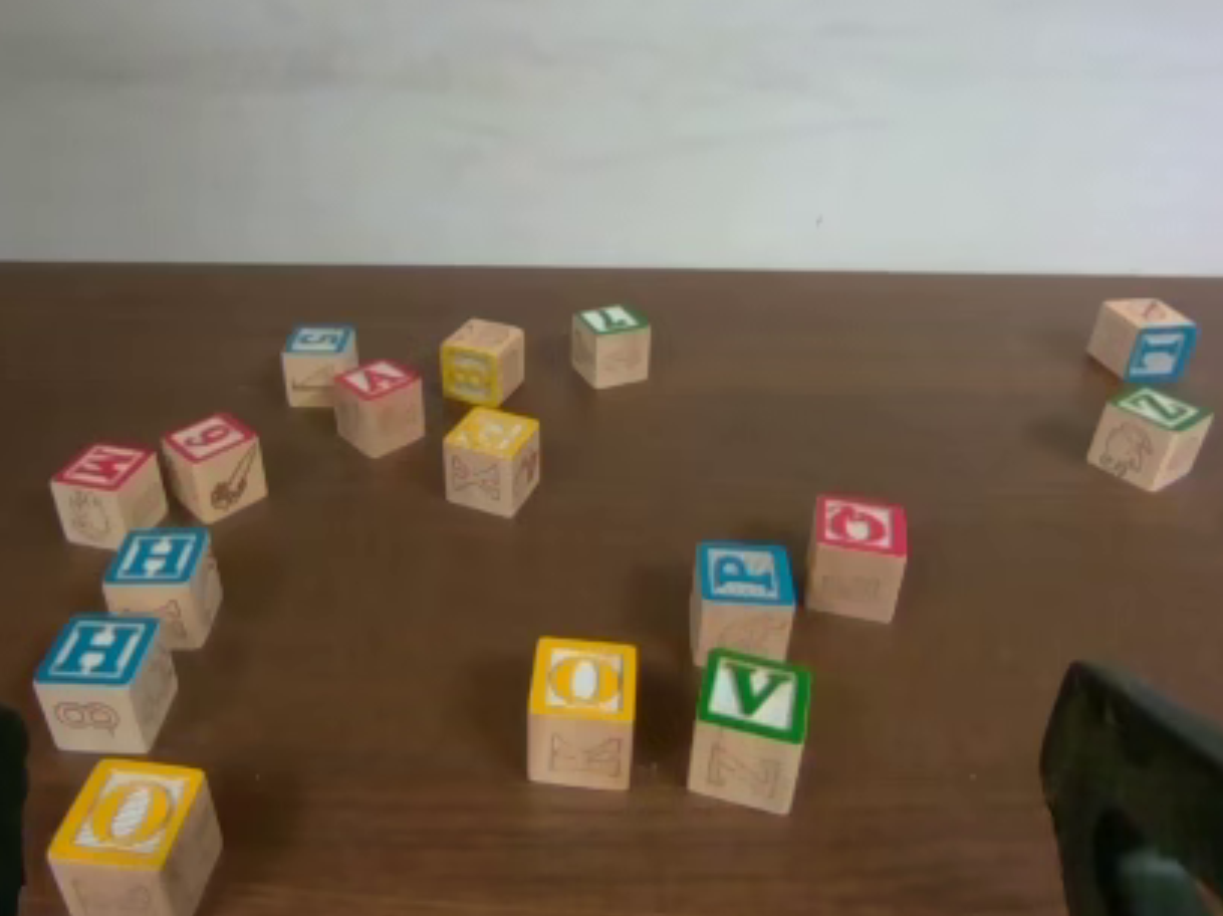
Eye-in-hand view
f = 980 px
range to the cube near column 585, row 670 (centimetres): 28.9
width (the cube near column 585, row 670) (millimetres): 30
